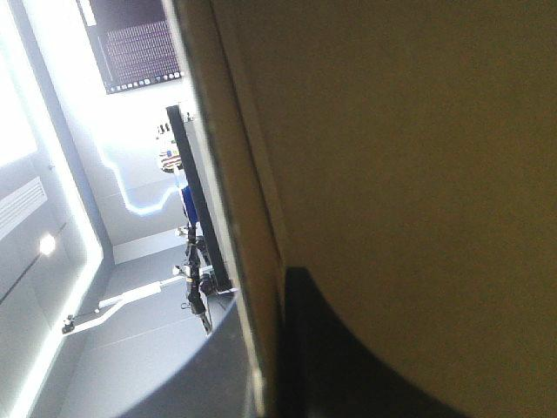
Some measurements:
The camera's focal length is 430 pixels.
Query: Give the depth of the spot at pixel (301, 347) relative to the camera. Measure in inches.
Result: 3.1
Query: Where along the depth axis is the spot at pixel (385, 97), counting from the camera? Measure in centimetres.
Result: 12.5
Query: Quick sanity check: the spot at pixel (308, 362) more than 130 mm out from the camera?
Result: no
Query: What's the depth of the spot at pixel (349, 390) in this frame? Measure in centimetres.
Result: 6.4
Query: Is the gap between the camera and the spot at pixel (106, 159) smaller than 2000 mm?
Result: no
